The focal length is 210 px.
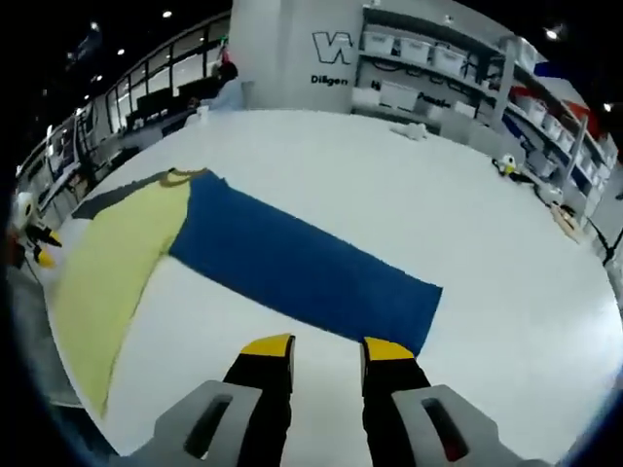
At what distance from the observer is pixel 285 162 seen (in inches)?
15.25

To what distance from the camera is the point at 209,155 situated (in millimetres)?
431

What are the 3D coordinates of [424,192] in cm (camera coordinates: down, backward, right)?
(-9.6, -34.3, 18.9)

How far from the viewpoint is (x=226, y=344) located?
5.77 inches

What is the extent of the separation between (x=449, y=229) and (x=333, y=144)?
1.154 ft

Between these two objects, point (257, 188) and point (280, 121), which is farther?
point (280, 121)

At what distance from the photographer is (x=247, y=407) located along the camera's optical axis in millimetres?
48

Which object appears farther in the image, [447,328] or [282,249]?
[282,249]

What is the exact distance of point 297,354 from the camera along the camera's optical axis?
147 millimetres

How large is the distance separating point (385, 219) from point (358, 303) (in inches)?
5.45

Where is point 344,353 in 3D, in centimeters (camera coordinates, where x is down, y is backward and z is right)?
(8.9, -15.0, 1.7)

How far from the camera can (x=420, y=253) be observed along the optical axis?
0.232 metres

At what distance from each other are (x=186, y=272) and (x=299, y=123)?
662mm

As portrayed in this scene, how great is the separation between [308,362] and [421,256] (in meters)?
0.175

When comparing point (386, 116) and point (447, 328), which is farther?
point (386, 116)

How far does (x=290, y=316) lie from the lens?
6.72 inches

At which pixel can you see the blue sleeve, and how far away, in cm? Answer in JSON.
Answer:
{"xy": [292, 263], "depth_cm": 21.1}

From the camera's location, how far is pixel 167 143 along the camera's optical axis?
575 millimetres
